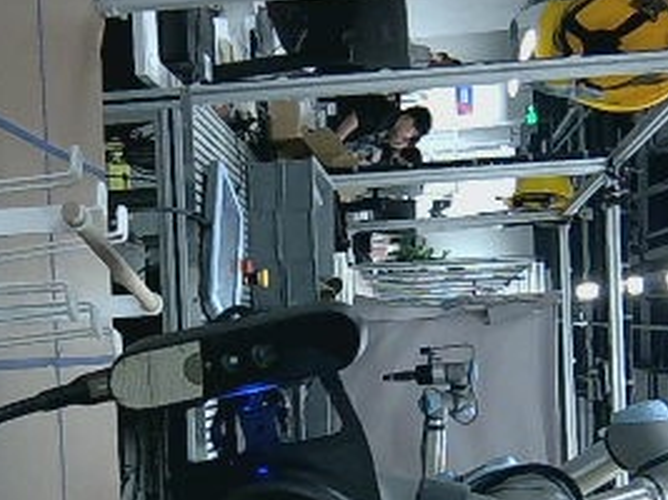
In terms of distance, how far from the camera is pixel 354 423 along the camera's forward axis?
0.406 meters

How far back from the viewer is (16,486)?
43.64 inches

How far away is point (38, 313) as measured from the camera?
0.961m

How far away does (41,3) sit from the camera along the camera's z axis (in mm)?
1291

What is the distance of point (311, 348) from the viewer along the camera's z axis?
37.6cm

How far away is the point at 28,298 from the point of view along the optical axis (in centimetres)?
118.7

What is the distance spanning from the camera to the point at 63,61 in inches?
53.53

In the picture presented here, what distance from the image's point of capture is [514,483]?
0.518 meters
